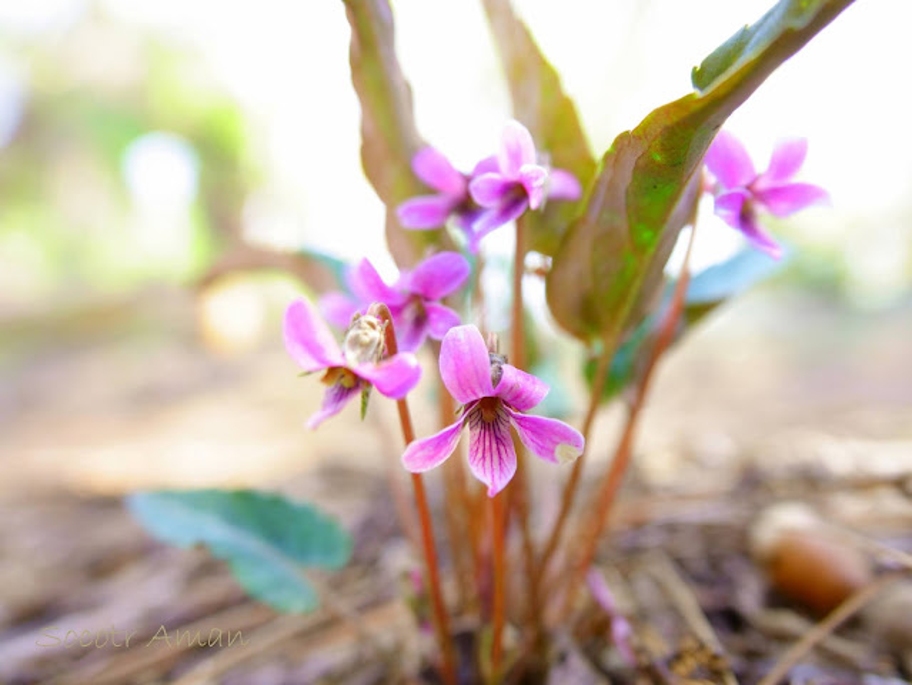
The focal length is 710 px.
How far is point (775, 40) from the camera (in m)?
0.059
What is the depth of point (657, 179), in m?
0.071
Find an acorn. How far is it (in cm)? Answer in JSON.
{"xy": [808, 557], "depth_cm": 11.3}
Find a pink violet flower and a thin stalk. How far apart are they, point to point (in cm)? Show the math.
Pink violet flower: pixel (491, 414), depth ≈ 7.1 cm
Thin stalk: pixel (520, 448), depth ≈ 8.9 cm
Offset in the image plane ≈ 0.8 cm
Depth offset = 8.9 − 7.1 = 1.8 cm
Total distance = √(offset in the image plane² + depth offset²) = √(0.8² + 1.8²) = 2.0 cm
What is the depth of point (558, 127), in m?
0.085
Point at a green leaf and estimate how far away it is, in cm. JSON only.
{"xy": [250, 538], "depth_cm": 10.1}
